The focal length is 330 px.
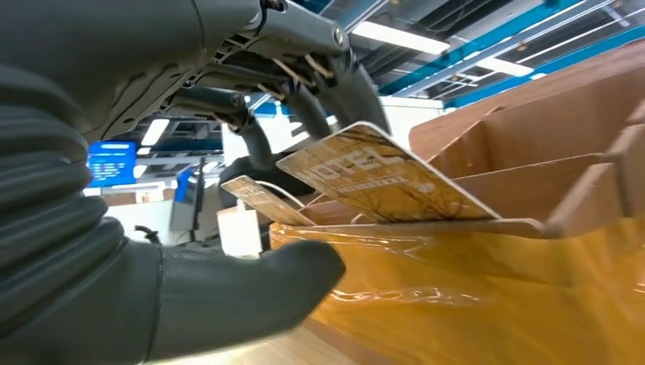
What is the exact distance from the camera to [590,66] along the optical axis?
177mm
